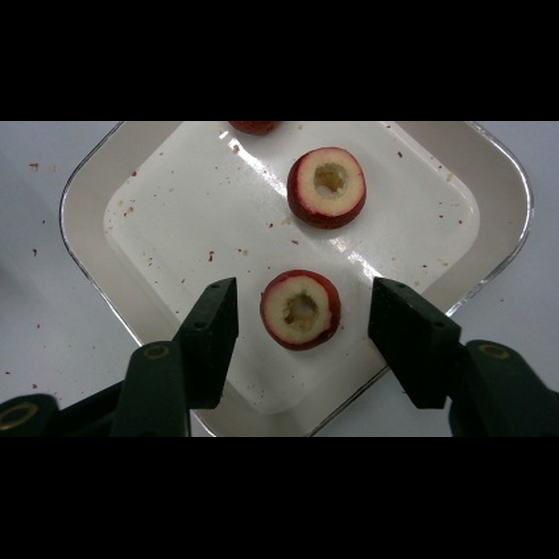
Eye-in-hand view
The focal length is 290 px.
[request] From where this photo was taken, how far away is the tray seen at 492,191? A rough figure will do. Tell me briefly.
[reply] Looks like 11 cm.
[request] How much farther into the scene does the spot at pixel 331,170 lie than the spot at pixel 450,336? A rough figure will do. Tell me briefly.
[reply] My estimate is 5 cm.
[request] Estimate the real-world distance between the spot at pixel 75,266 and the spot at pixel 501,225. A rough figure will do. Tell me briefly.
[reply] About 19 cm apart.
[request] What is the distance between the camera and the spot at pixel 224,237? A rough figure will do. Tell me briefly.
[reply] That's 13 cm.
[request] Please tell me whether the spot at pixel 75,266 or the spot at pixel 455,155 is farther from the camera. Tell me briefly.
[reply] The spot at pixel 75,266 lies farther out.
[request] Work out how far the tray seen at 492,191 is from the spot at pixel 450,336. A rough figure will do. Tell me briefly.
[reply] About 8 cm.
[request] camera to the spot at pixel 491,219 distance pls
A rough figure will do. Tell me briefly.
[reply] It's roughly 11 cm from the lens.
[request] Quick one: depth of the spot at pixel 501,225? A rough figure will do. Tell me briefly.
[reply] The spot at pixel 501,225 sits about 11 cm away.
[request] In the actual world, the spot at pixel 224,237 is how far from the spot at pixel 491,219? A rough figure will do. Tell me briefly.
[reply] Approximately 11 cm.
